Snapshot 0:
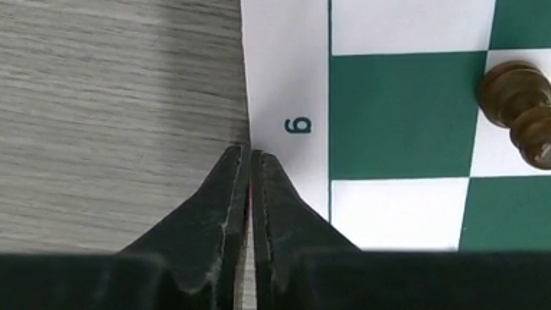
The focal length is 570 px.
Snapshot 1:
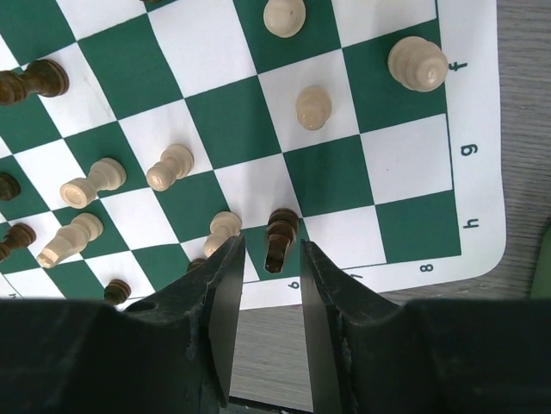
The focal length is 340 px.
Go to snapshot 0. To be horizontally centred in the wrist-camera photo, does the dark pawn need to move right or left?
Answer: left
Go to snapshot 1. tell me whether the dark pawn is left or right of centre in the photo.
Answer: left
